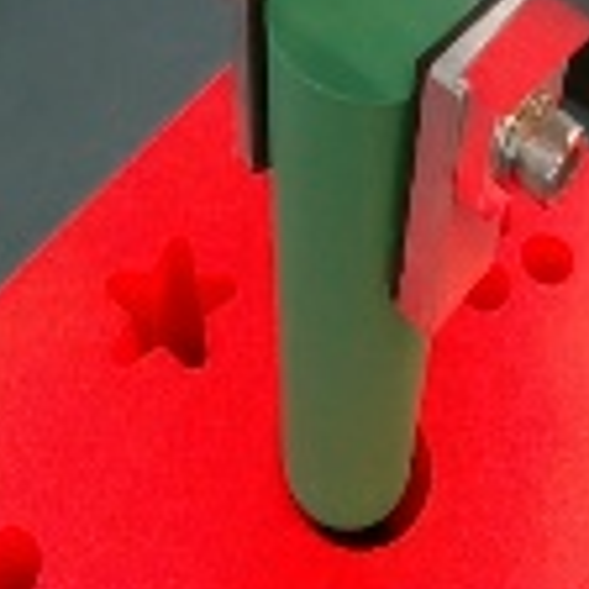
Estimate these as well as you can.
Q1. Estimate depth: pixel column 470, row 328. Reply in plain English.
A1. It's roughly 222 mm from the lens.

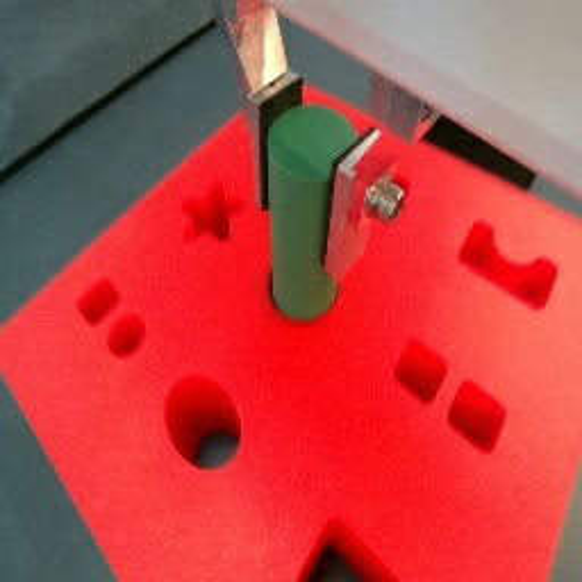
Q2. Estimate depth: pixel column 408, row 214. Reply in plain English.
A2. It's roughly 194 mm from the lens.

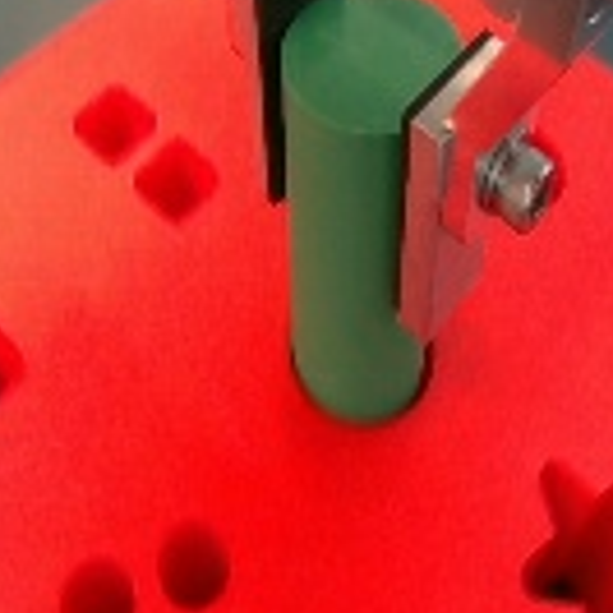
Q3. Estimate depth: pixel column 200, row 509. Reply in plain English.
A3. It's roughly 152 mm from the lens.

